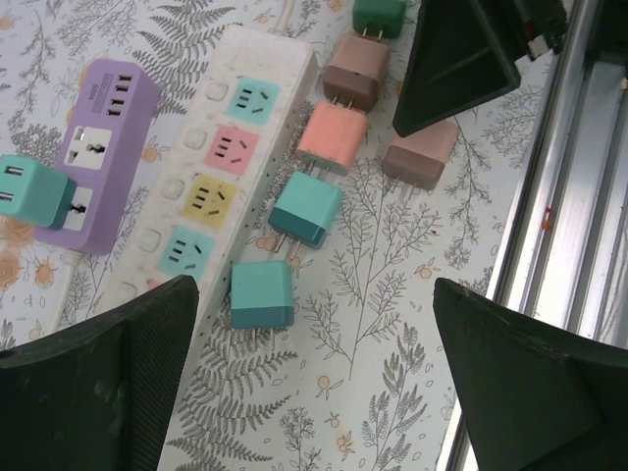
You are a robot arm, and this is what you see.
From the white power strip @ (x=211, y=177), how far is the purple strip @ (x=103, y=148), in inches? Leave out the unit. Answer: 3.9
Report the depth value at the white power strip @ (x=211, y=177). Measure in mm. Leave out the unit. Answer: 283
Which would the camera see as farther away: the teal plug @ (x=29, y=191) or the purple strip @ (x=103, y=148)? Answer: purple strip
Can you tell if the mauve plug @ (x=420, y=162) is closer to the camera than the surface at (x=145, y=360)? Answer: No.
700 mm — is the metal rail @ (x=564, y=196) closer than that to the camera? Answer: Yes.
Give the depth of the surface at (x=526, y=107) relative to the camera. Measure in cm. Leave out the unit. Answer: 29.4
